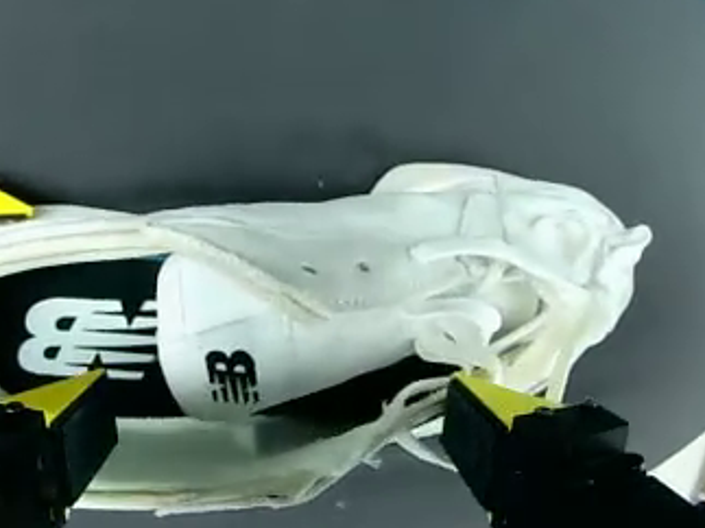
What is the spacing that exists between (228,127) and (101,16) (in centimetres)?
7.4

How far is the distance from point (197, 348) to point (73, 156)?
3.89 inches

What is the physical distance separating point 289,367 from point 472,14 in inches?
7.24

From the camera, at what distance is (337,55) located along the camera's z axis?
18.2 centimetres

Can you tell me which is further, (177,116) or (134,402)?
(177,116)

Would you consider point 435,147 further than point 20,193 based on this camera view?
Yes

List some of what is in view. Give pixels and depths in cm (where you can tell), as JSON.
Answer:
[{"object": "dark insole", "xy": [73, 337], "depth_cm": 12.8}, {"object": "shoe", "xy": [455, 252]}, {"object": "tongue", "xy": [280, 326], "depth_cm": 12.5}, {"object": "laces", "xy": [459, 337]}]

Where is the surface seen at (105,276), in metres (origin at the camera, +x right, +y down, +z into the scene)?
(-0.075, 0.005, 0.128)

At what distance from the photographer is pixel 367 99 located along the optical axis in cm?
18.8

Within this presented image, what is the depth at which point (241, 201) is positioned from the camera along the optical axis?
178 millimetres

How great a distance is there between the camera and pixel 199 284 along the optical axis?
12.1cm

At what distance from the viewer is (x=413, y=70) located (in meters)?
0.193

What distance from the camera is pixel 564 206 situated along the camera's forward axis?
0.171m

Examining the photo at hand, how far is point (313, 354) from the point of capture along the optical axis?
12.8 cm

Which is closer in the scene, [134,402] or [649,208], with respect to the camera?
[134,402]

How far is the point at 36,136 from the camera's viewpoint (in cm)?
14.8

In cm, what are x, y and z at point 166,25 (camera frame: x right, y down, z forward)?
(-7.3, -9.7, 15.8)

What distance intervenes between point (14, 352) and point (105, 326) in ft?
0.120
